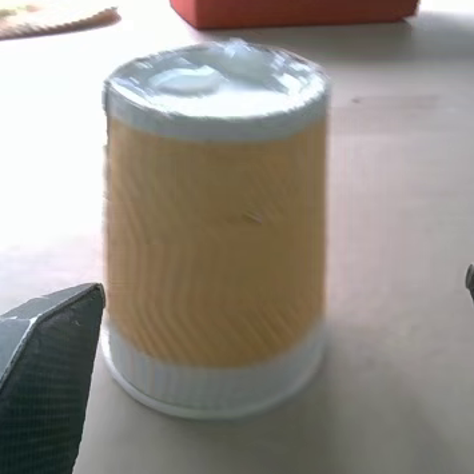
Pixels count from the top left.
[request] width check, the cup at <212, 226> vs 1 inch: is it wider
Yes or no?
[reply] yes
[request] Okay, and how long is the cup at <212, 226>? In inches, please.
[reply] 4.2
